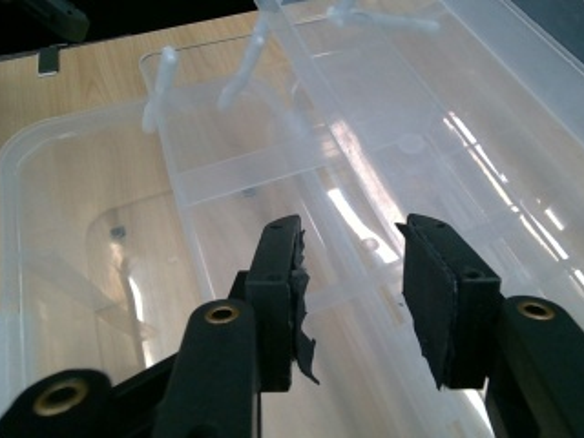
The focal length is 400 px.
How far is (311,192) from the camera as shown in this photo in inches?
14.63

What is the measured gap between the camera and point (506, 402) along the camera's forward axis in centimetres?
6.8

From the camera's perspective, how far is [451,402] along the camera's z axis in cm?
27.9

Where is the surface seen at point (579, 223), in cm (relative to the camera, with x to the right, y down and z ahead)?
(27.0, 0.4, 35.1)

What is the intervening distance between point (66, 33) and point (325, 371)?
300 mm

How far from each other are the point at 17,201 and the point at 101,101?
0.22m

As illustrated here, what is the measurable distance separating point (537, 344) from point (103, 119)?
313mm

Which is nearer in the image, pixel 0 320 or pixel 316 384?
pixel 0 320

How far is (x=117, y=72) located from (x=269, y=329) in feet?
1.58

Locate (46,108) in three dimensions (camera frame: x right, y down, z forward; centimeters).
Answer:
(-26.2, -11.9, 44.4)

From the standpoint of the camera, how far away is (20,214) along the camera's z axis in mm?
264

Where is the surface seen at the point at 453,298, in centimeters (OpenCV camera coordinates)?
(3.0, 1.5, 7.1)

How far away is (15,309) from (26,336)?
0.054ft

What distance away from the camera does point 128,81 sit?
464mm

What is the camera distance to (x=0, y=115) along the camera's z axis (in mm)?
438

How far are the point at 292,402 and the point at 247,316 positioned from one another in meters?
0.24

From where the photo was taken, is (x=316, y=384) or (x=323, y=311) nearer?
(x=316, y=384)

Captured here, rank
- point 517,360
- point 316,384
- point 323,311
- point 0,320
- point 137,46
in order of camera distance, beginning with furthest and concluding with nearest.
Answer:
point 137,46
point 323,311
point 316,384
point 0,320
point 517,360

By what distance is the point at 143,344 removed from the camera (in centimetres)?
30.8

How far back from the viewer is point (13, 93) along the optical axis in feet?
1.50

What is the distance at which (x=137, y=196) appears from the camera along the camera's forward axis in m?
0.38

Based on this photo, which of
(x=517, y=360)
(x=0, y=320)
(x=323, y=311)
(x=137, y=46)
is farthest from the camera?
(x=137, y=46)
